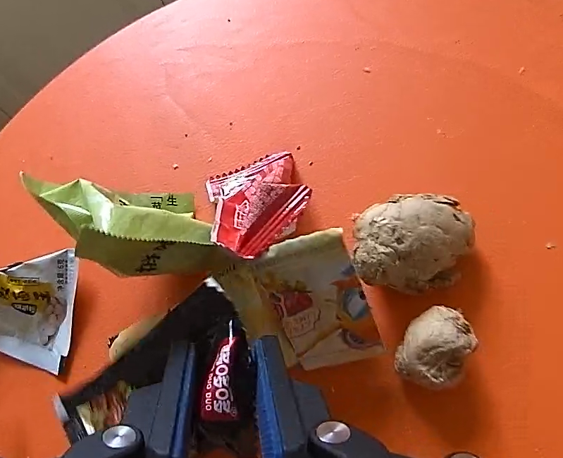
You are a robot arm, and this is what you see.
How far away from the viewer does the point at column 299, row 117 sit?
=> I'd estimate 185 millimetres.
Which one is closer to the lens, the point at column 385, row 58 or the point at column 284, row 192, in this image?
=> The point at column 284, row 192 is closer to the camera.
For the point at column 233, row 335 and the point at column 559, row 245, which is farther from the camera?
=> It would be the point at column 559, row 245.
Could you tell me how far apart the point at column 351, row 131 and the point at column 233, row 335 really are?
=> They're about 100 millimetres apart.
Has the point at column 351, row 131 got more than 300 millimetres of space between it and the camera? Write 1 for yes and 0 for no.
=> 0
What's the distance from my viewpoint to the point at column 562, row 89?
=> Looks like 163 millimetres.
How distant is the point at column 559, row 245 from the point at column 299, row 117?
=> Somewhere around 120 millimetres.
